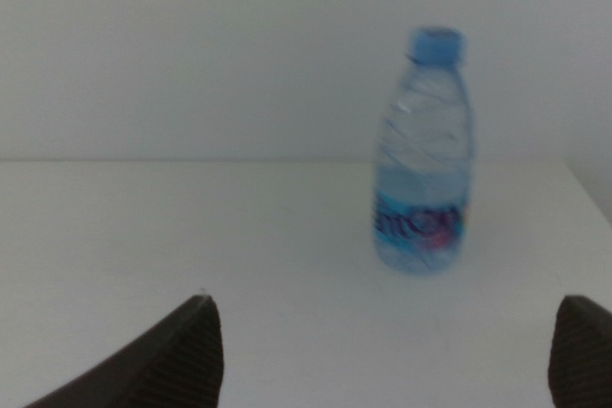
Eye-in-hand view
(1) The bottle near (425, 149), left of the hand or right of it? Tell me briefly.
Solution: Right, that's it.
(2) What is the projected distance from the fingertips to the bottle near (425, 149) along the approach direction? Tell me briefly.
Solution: The bottle near (425, 149) is 21.7 centimeters ahead.
